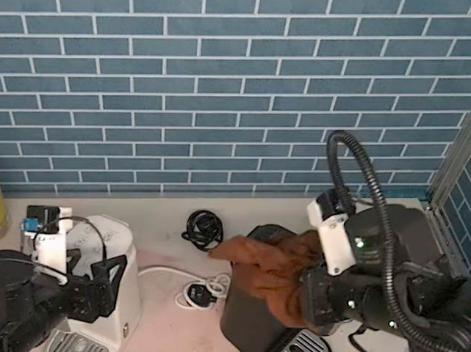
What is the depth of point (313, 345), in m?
0.971
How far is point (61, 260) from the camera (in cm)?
63.0
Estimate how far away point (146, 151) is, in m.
1.175
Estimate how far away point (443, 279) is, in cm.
48.4
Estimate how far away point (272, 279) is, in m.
0.702
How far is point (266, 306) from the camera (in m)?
0.688
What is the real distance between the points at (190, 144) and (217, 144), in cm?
5.7
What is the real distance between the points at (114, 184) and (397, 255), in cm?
86.2
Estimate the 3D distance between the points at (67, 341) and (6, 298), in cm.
45.9
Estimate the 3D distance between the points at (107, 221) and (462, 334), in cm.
56.8
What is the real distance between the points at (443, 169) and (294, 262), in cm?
73.2
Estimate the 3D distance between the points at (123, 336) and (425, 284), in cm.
58.7
